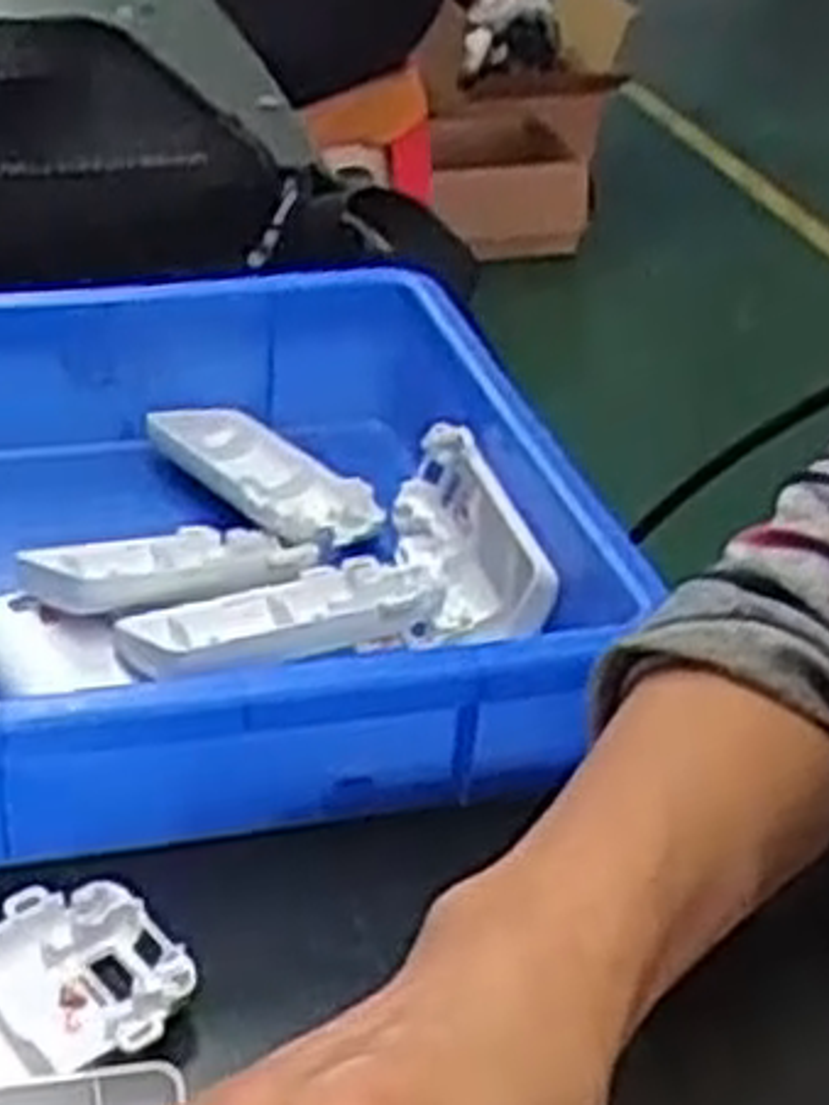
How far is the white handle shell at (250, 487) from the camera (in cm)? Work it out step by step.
Edge pixels: (152, 412), (370, 538)
Real size ≈ 8.8 cm
Size in pixels = sqrt((370 - 152)^2 + (538 - 412)^2) = 252 px
Focal length ≈ 1710 px
Distance = focal length * real size / size in pixels = 1710 * 8.8 / 252 = 59.7 cm
